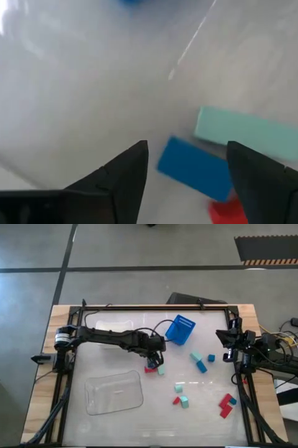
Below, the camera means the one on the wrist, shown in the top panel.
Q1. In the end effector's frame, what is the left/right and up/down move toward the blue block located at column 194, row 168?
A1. right by 1.2 cm, down by 5.3 cm

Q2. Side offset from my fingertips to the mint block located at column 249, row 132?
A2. right by 6.2 cm

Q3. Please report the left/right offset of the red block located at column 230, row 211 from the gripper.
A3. right by 4.5 cm

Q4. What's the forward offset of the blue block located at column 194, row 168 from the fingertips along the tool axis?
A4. around 5.8 cm

